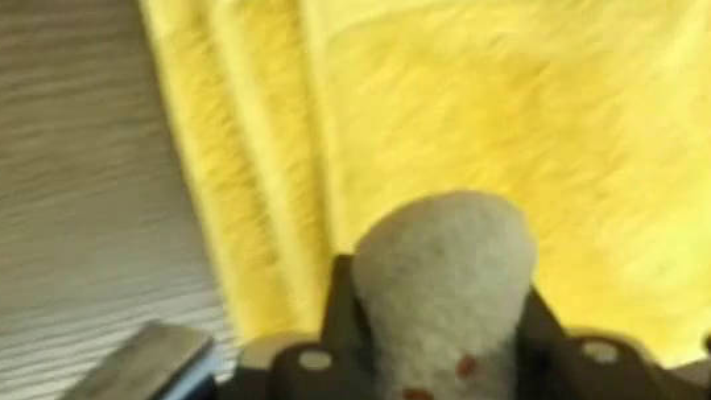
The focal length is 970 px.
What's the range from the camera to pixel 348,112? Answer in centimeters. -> Roughly 25 centimeters.
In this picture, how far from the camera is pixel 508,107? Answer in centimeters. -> Maybe 27 centimeters.
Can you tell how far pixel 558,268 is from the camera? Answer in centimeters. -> 29 centimeters.
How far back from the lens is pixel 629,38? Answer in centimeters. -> 27 centimeters or so.
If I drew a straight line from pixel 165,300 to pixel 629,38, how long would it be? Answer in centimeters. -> ~14 centimeters
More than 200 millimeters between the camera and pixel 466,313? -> no
